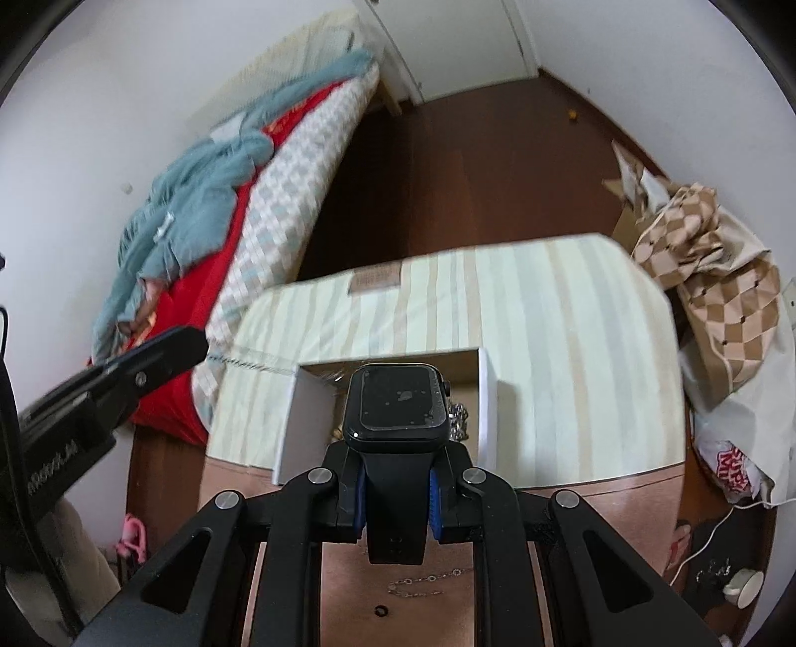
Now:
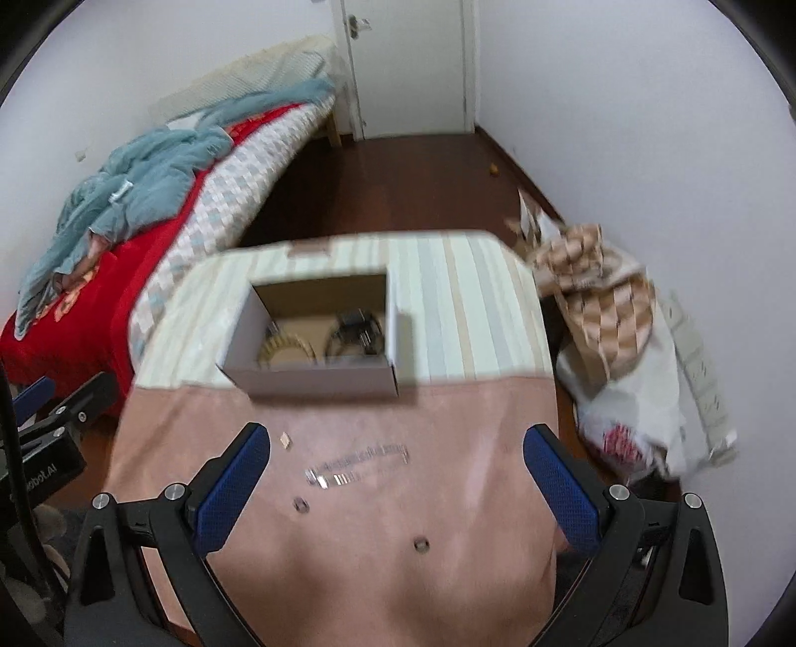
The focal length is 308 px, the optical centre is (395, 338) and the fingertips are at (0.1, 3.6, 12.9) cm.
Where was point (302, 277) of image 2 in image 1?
[360, 359]
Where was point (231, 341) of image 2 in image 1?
[283, 448]
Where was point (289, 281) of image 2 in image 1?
[346, 360]
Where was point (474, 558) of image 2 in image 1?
out of view
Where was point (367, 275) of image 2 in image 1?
[452, 351]
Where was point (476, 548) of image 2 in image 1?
out of view
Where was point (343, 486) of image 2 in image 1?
[427, 597]
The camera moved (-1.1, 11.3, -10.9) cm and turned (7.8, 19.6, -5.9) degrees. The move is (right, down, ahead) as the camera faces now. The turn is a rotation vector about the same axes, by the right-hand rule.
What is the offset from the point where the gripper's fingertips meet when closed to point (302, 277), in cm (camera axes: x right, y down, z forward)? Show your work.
Same point in image 1: (360, 359)
Lens distortion: small
Without the rotation = (360, 359) rotated by (-7.8, -19.6, 5.9) degrees = (238, 397)
Shift in y = 397 - 277 = 120 px
Pixels from centre = 397 - 338 = 59 px
Depth = (focal length * move down - pixels from centre * move ahead) / shift = (308 * 11.3 - 59 * (-10.9)) / 120 = (3480.4 - (-643.1)) / 120 = 4123.5 / 120 = 34.4 cm
Right of the camera ≈ -10.9 cm
Down from the camera ≈ -7.1 cm
Offset = (right, down, depth) - fingertips = (-10.9, -7.1, 34.4) - (0.1, 3.6, 12.9) = (-11.0, -10.7, 21.5) cm
If I closed now, would that point be between the fingertips? no
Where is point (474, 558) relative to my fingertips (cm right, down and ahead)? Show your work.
Same point in image 1: out of view, so can't triangulate
Estimated depth ≈ 21.8 cm
Right of the camera ≈ 7.1 cm
Down from the camera ≈ 19.8 cm
Offset = (right, down, depth) - fingertips = (7.1, 19.8, 21.8) - (0.1, 3.6, 12.9) = (7.0, 16.2, 8.9) cm
If I closed now, would that point be between the fingertips? no
